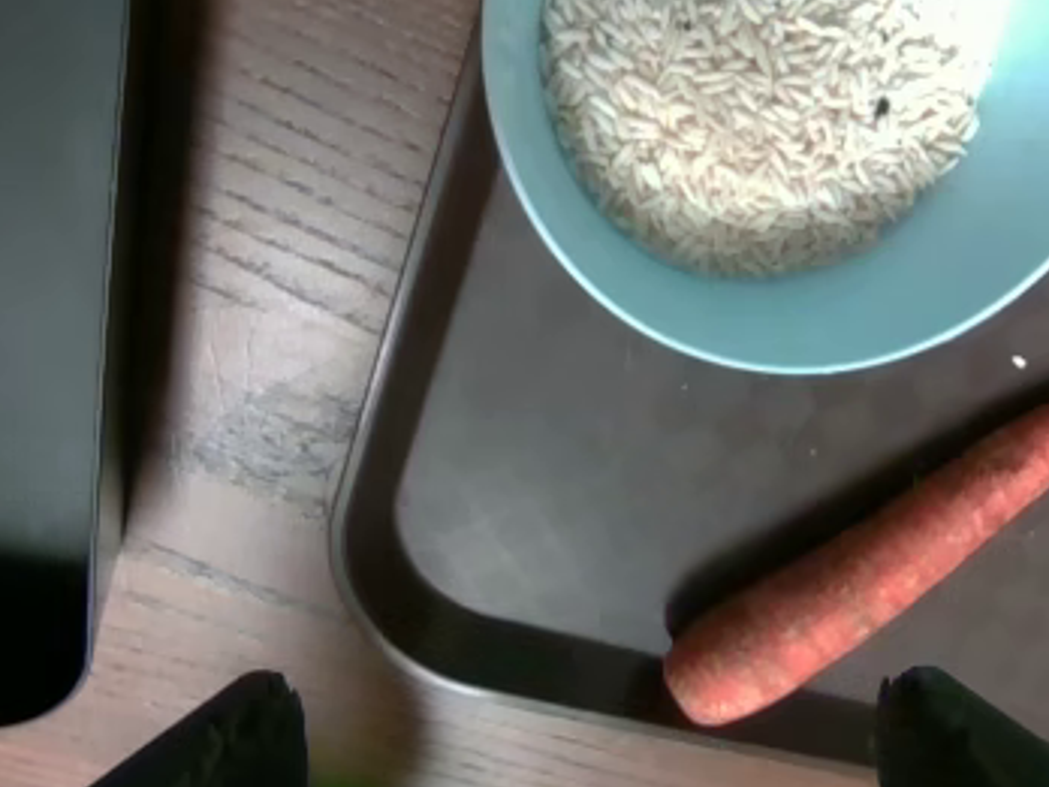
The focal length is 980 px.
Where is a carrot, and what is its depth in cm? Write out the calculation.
Position in the image: (773, 634)
Opposite edges: (873, 515), (921, 592)
Size in the image = sqrt((921 - 873)^2 + (592 - 515)^2) = 91 px
Physical size: about 2.2 cm
Depth = focal length * physical size / size in the image = 980 * 2.2 / 91 = 23.7 cm
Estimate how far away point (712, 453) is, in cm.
24.7
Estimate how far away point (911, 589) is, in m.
0.24
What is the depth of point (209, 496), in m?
0.24
